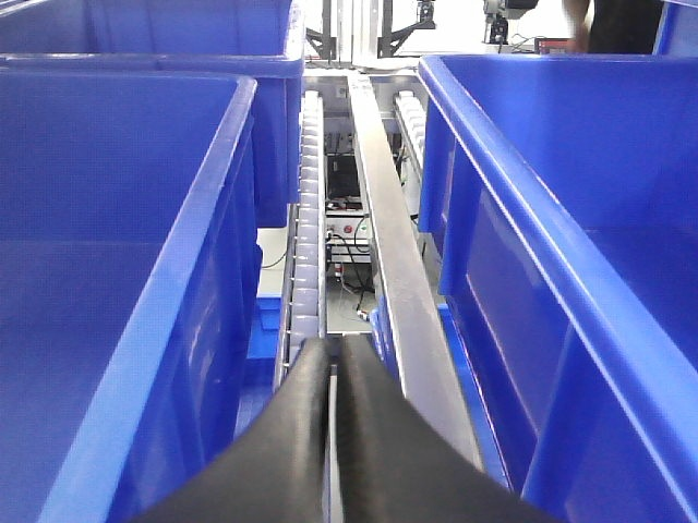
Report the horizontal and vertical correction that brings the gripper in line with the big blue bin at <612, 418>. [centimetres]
9.7cm to the right and 5.7cm down

